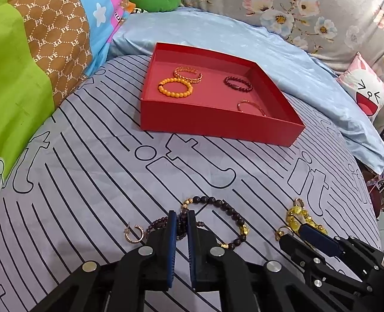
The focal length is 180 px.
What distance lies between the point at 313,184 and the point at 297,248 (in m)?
0.150

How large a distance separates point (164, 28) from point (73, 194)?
53.5 cm

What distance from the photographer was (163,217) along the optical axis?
0.166m

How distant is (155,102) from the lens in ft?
0.642

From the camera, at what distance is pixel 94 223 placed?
14.6cm

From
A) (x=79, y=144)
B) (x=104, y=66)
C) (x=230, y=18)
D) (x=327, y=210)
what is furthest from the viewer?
(x=230, y=18)

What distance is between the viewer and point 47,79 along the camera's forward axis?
19.2 cm

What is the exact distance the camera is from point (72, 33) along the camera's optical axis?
0.216m

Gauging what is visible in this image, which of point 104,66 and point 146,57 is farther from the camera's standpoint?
point 146,57

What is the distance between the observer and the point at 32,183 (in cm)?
14.6

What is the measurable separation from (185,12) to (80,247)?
1071 millimetres

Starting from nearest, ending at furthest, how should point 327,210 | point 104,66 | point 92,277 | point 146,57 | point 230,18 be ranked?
1. point 92,277
2. point 327,210
3. point 104,66
4. point 146,57
5. point 230,18

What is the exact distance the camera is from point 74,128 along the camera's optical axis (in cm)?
20.7

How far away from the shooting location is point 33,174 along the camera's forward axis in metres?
0.153

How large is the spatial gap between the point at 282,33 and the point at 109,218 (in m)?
1.332

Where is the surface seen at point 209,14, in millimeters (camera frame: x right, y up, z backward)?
(113, 845, -844)

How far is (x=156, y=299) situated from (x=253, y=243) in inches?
4.40

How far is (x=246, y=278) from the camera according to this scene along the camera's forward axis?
5.6 cm

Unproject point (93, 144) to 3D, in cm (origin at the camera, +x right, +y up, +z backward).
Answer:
(-12.0, 1.5, -19.9)

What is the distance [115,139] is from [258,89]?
321mm

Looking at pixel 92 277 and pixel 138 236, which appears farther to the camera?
pixel 138 236

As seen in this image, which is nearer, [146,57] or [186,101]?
[186,101]

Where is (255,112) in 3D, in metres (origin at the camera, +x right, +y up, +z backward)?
(0.116, 0.082, -0.319)
